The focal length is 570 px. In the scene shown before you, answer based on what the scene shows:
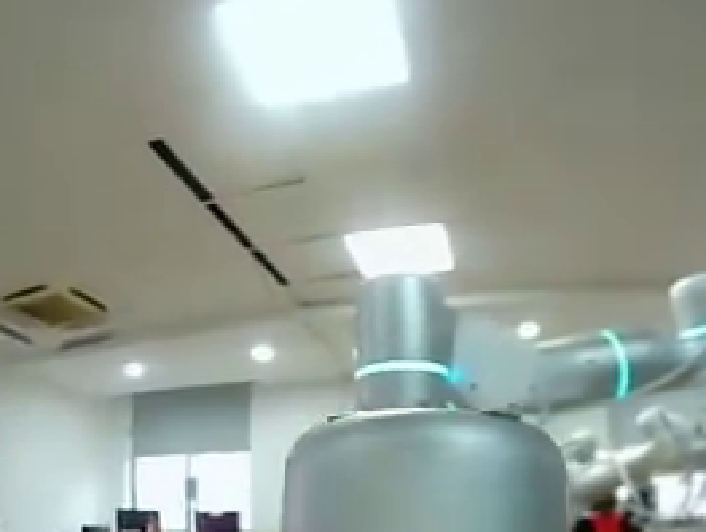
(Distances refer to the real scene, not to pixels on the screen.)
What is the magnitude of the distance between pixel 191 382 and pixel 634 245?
14.008ft

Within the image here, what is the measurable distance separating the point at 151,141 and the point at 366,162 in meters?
1.025

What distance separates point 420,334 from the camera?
573mm

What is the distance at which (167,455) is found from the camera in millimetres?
5338

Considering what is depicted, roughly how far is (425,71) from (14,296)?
3267 mm

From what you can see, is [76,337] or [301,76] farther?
[76,337]

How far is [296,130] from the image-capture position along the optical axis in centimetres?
252.9

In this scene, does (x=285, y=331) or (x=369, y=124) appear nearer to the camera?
(x=369, y=124)

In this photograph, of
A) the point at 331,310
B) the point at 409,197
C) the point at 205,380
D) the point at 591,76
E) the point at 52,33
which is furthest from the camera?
the point at 205,380

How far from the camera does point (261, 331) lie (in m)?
4.619

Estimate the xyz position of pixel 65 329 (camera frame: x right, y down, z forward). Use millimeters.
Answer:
(-2444, 384, 4397)

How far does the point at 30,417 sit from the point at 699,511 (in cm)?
601.3

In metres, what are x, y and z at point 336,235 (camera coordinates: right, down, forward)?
(-0.097, -0.186, 3.398)

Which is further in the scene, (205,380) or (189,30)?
(205,380)

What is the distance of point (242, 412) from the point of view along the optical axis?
17.630 feet

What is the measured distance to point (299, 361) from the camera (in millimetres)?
5216

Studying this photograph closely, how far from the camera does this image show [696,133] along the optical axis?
2371mm

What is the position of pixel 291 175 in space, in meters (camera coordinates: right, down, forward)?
(-0.313, -0.462, 2.852)

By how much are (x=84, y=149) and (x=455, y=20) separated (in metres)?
1.697

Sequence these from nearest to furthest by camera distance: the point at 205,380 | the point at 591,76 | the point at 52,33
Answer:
the point at 52,33 < the point at 591,76 < the point at 205,380

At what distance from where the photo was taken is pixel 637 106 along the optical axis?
2283 millimetres

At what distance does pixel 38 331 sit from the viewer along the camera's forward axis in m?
4.372

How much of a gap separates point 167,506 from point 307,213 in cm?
361.8
